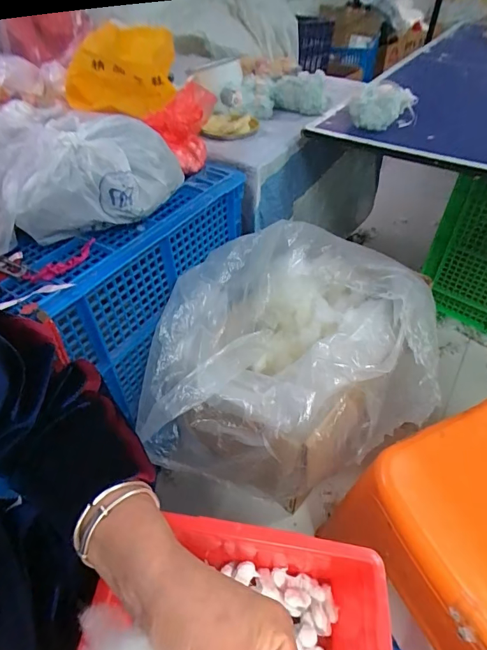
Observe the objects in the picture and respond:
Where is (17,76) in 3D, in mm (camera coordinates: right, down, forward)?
(-462, -506, 819)

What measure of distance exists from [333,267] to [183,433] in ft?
1.335

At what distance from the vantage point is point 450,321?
1.176 meters

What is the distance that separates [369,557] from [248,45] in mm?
1260

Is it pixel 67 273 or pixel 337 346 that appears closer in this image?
pixel 67 273

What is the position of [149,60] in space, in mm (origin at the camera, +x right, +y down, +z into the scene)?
(-166, -467, 708)

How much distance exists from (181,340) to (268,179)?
0.370 m

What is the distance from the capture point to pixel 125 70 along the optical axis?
0.725 meters

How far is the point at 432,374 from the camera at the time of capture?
68.6 centimetres

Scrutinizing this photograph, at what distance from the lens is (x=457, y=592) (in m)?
0.446

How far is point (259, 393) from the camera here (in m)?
0.656

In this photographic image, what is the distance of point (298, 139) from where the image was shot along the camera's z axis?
2.776ft

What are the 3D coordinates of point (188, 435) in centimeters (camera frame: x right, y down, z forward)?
(-8.7, 17.5, 64.0)

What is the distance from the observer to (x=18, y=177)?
509 millimetres

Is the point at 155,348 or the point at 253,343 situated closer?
the point at 155,348

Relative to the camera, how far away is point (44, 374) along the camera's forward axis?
1.104 feet

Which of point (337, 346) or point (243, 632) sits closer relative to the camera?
point (243, 632)

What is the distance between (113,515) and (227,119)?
0.780 m

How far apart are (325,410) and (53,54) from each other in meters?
0.965

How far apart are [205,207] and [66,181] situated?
23.3cm

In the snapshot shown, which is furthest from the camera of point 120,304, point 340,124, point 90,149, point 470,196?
point 470,196

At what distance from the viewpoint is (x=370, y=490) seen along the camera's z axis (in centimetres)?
55.6

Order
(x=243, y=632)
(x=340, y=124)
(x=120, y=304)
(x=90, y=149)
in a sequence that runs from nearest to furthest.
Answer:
(x=243, y=632) → (x=90, y=149) → (x=120, y=304) → (x=340, y=124)
